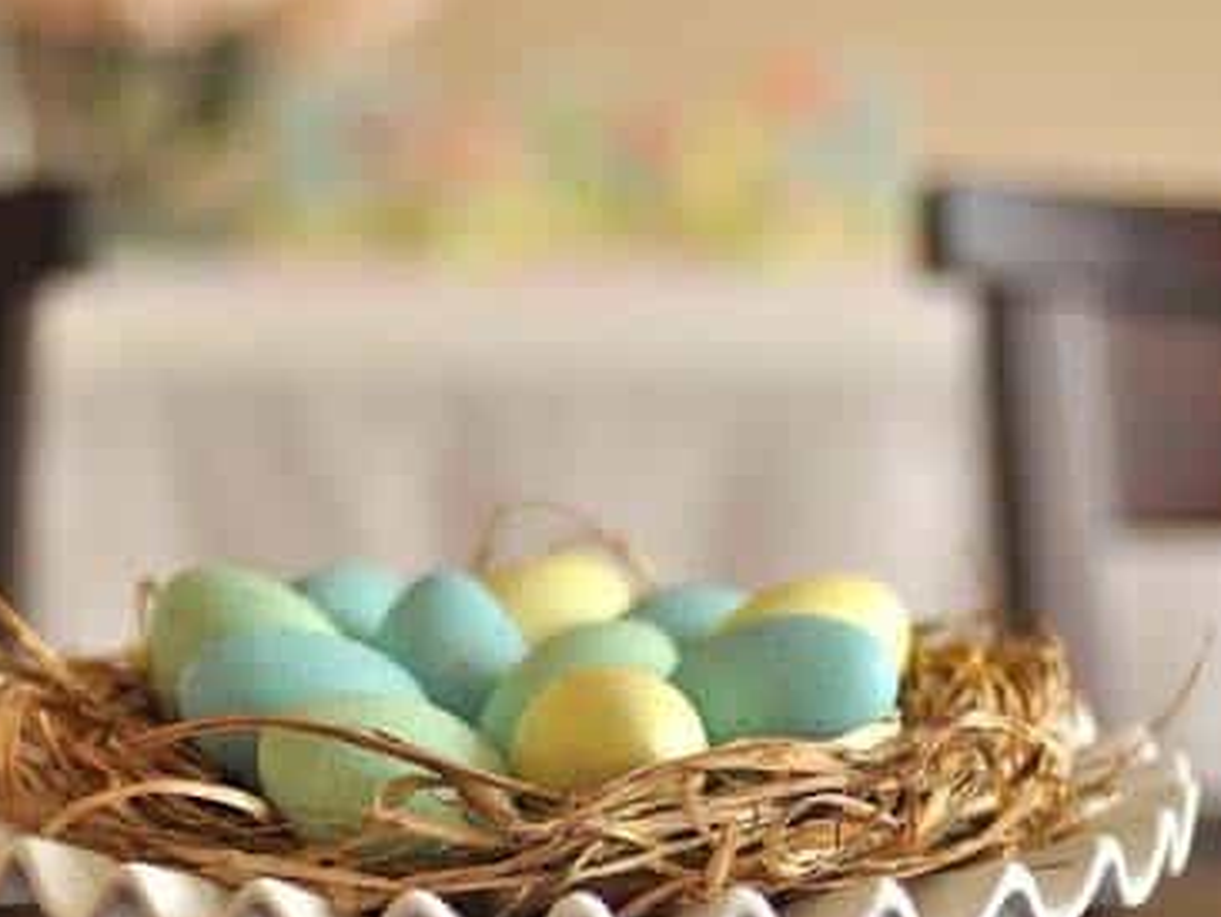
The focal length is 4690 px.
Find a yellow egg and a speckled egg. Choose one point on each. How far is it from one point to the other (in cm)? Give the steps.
Yellow egg: pixel (603, 727), depth: about 116.4 cm
Speckled egg: pixel (362, 771), depth: about 115.6 cm
Difference across the image: about 6.0 cm
Depth difference = 116.4 - 115.6 = 0.8 cm
Total distance = sqrt(difference across the image^2 + depth difference^2) = sqrt(6.0^2 + 0.8^2) = 6.1 cm
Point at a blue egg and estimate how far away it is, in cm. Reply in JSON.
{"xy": [275, 684], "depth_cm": 121.3}
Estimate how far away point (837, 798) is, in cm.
114.7
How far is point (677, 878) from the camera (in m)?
1.131
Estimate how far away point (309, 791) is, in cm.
116.8
